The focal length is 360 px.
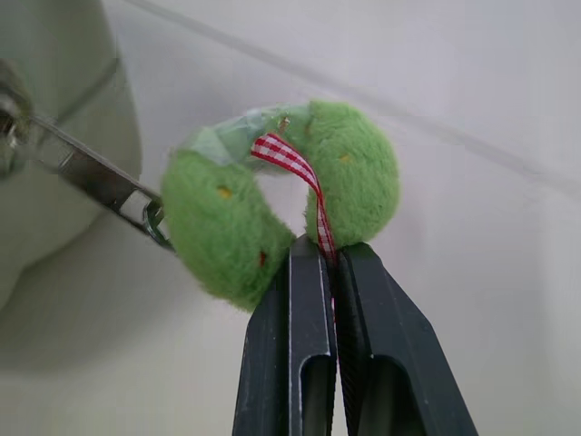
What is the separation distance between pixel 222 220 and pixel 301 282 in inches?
0.92

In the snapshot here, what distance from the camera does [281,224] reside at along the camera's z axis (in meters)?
0.094

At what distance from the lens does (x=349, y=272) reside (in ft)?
0.248

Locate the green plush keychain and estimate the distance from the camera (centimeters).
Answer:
(354,177), 8.8 centimeters

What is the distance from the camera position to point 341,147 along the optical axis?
0.297 ft

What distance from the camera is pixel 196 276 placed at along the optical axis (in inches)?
3.27

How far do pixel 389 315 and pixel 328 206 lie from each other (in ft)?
0.104

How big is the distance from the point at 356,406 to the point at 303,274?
0.086 ft

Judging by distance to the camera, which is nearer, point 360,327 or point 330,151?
point 360,327

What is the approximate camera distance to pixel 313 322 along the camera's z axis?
0.064 metres

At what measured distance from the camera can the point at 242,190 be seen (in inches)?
3.44

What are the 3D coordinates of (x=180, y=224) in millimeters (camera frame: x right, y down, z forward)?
(-25, 2, 83)

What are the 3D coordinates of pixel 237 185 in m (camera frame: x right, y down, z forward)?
(-0.012, -0.008, 0.087)

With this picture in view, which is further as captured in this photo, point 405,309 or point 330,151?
point 330,151

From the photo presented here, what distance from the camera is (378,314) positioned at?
65 mm

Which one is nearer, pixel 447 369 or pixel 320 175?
pixel 447 369

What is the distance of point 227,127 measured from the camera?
3.66 inches
